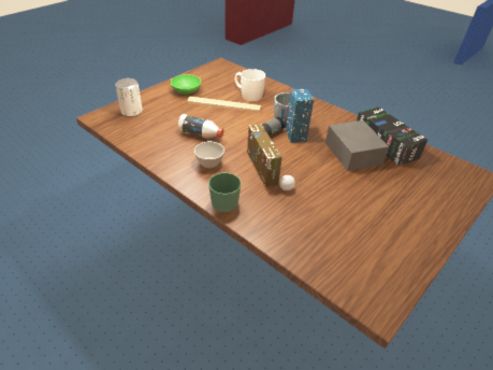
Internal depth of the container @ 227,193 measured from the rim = 62 mm
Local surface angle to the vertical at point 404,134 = 90 deg
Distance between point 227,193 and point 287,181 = 167 mm
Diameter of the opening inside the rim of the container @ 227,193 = 81 mm
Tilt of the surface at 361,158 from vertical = 0 deg
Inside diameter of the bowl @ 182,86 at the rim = 110 mm
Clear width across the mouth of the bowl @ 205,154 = 85 mm
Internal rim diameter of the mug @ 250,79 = 87 mm
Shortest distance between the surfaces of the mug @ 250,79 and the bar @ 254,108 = 41 mm
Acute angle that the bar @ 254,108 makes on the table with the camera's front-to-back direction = 80 deg
